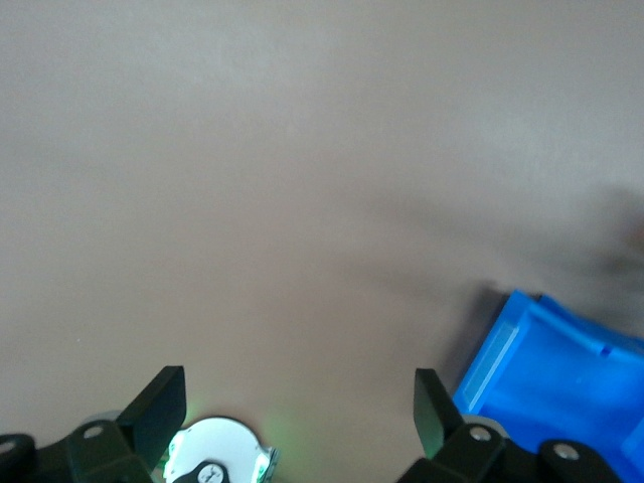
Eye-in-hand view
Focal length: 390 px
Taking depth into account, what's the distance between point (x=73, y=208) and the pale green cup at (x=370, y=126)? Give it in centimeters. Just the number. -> can't see any pale green cup
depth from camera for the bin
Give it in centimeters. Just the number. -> 66.1
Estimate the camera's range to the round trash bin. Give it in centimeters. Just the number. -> not in the image
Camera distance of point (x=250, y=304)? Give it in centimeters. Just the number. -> 63.3
